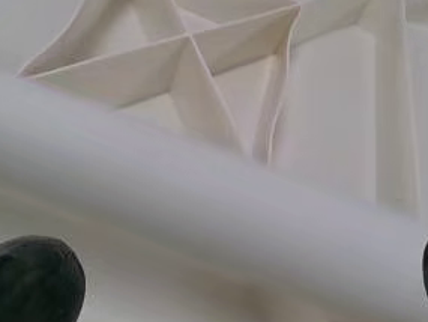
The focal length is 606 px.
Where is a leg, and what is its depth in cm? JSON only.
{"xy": [99, 175], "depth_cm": 14.2}
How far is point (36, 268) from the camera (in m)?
0.087
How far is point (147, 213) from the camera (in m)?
0.146
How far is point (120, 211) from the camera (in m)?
0.147
